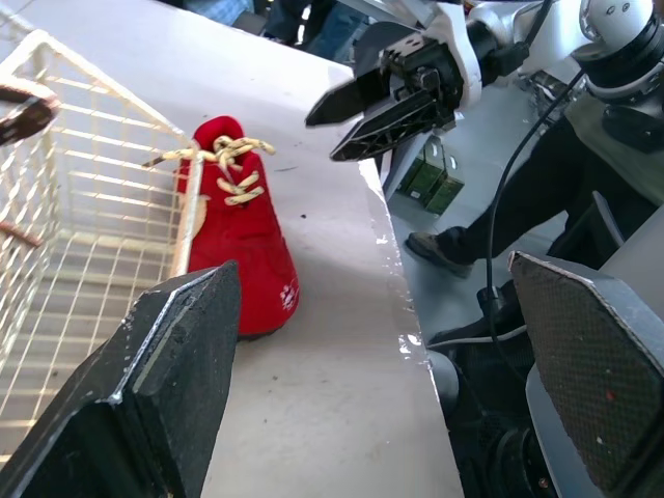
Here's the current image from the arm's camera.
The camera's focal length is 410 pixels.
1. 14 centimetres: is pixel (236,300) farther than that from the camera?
No
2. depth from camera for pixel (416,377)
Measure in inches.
11.4 inches
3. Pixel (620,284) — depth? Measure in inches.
2.9 inches
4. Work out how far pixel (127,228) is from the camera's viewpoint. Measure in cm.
27.5 centimetres
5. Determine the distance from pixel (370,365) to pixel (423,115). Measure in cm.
16.9 centimetres
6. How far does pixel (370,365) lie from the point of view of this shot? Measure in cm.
28.1 centimetres
